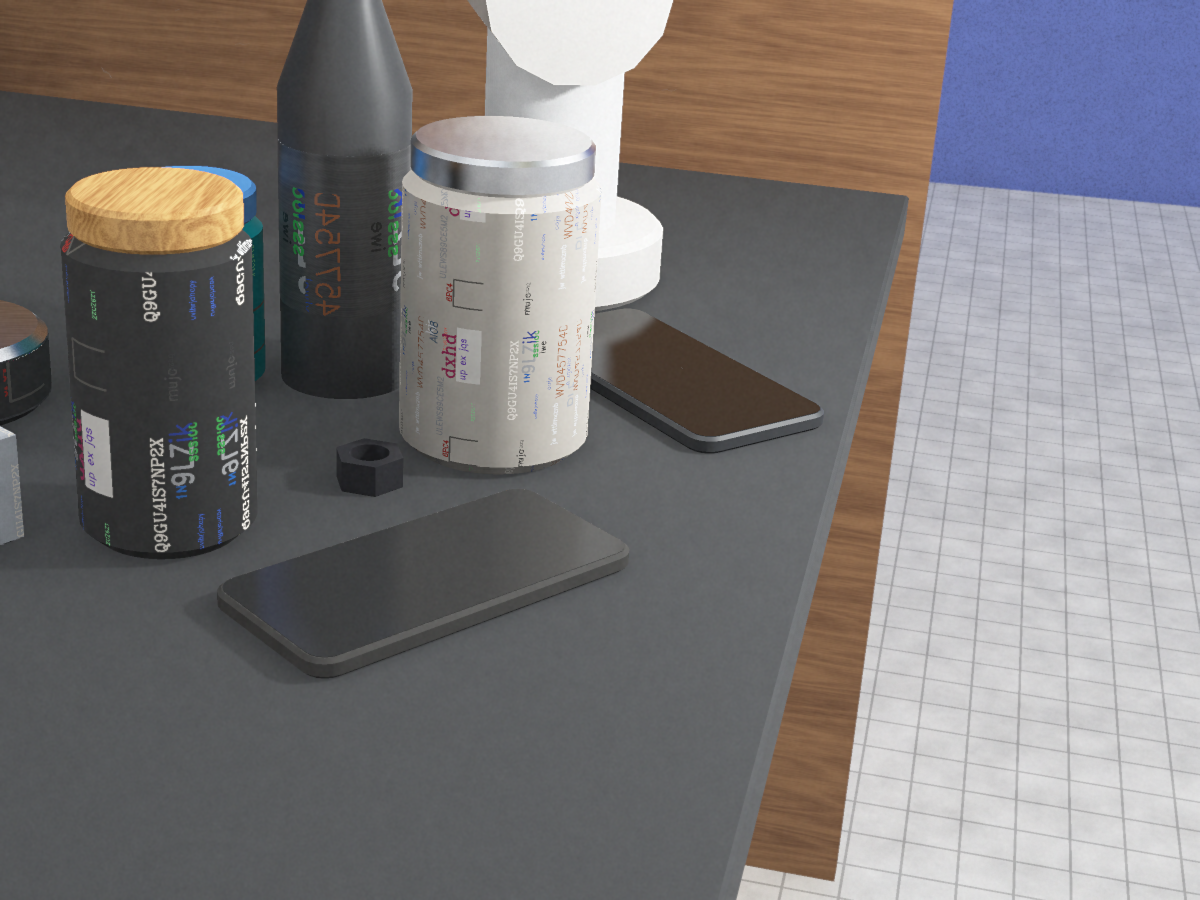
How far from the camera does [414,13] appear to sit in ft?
4.26

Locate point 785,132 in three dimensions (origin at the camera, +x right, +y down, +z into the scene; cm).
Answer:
(13.0, -22.2, 127.2)

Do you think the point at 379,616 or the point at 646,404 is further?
the point at 646,404

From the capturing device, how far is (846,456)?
866mm

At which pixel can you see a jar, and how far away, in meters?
(498, 292), 0.736 meters

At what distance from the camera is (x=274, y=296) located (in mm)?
962

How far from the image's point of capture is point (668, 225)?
1.12 meters

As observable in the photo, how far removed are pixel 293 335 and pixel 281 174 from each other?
7.4 cm

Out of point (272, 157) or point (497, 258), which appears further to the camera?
point (272, 157)

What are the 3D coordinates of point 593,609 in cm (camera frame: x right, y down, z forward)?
(-0.2, 5.9, 67.4)

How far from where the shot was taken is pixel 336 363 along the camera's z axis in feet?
2.73

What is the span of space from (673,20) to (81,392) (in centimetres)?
69.6

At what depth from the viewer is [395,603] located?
653mm

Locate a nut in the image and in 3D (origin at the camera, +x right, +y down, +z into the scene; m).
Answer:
(369, 467), at (-0.094, 0.007, 0.744)

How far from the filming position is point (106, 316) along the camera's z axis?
646 mm

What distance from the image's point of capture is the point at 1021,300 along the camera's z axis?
114.14 inches

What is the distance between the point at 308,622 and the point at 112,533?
0.10m

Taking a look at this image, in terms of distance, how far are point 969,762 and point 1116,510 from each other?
2.064 feet
